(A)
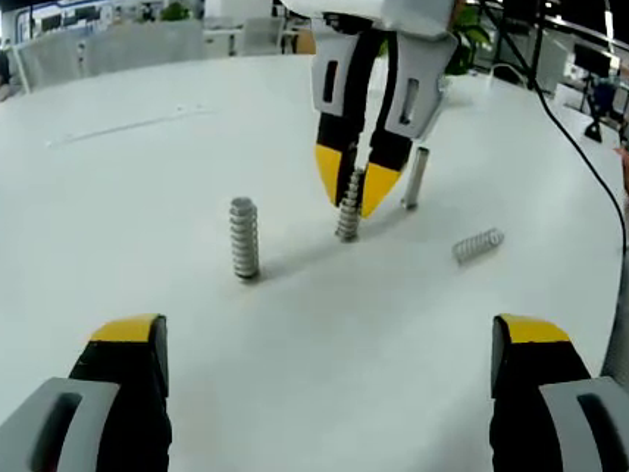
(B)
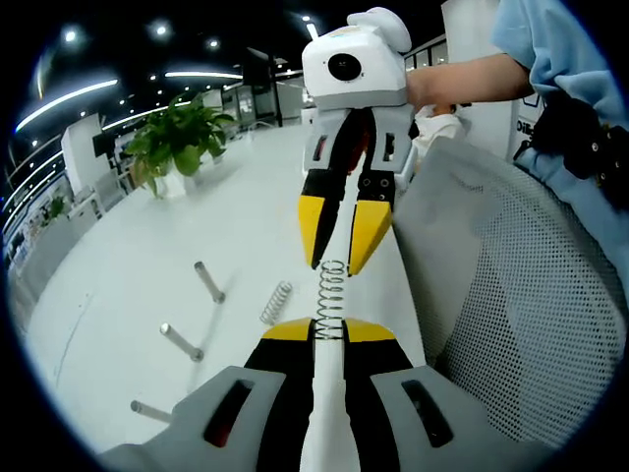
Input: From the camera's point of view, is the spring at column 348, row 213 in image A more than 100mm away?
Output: yes
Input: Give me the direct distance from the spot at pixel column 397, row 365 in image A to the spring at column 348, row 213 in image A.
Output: I get 114mm.
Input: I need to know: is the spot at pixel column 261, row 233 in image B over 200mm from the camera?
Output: yes
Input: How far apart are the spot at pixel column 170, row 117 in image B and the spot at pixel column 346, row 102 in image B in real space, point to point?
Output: Around 529mm.
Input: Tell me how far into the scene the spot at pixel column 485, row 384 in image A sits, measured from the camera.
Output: Close to 148mm.
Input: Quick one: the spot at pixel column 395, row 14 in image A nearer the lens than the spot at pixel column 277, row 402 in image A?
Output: yes
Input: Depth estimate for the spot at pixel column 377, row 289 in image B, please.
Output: The depth is 226mm.
